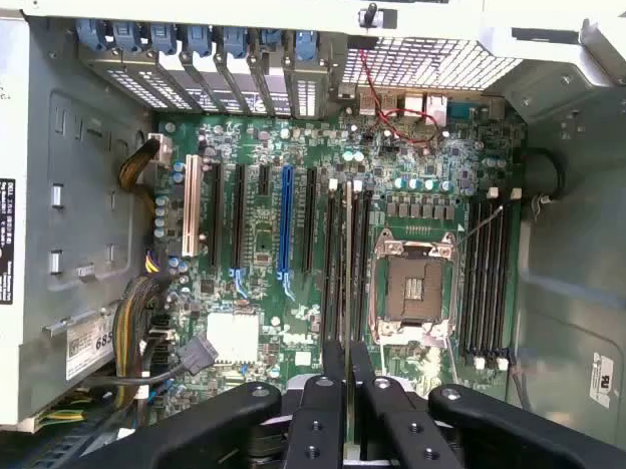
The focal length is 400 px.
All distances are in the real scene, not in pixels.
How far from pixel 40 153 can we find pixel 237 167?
150mm

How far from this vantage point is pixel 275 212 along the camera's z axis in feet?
1.129

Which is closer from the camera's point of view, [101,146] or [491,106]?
[101,146]

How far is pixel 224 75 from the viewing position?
248 millimetres

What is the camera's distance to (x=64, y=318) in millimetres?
235

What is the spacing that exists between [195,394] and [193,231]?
5.63 inches

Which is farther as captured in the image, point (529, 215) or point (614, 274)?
point (529, 215)

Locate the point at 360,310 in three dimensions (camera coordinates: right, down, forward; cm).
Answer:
(4.2, 6.6, 34.5)

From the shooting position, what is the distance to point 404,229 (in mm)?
346

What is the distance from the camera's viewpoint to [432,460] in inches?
2.85

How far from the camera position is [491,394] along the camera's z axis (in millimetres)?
351

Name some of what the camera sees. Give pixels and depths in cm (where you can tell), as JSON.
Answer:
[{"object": "CPU socket", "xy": [412, 286], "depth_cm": 34.6}, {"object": "ram", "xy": [349, 267]}]

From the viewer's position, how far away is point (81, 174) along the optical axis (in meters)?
0.244

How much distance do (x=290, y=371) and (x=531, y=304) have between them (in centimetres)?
21.4

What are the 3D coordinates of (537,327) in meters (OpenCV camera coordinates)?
(0.183, 0.076, 0.319)

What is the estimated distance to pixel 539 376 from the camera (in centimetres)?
31.3

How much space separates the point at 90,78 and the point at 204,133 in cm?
10.4

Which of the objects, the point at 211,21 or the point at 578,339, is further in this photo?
the point at 578,339
